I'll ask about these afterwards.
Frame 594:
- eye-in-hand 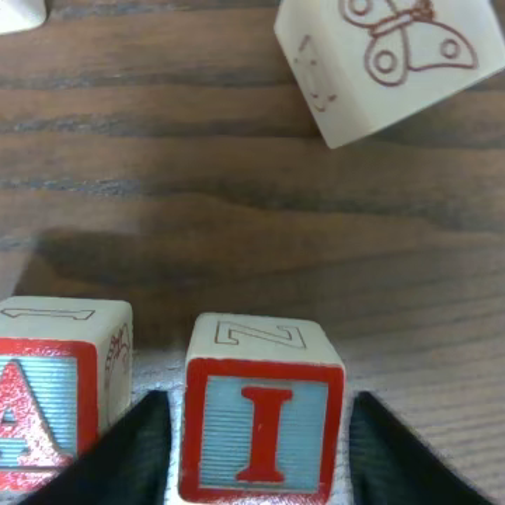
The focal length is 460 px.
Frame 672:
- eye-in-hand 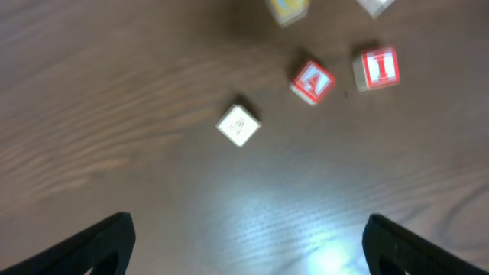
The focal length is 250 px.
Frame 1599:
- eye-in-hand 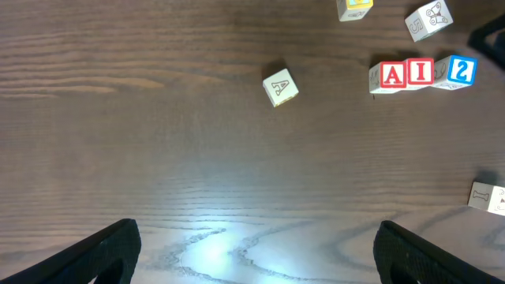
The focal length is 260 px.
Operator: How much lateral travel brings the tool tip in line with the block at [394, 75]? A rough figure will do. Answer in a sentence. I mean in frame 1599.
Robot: I'd say 0.15 metres to the right.
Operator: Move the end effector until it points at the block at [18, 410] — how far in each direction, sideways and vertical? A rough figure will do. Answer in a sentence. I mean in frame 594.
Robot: The move is 0.04 metres to the left and 0.01 metres up.
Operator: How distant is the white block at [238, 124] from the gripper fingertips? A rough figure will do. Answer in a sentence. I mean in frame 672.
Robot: It measures 0.16 metres.
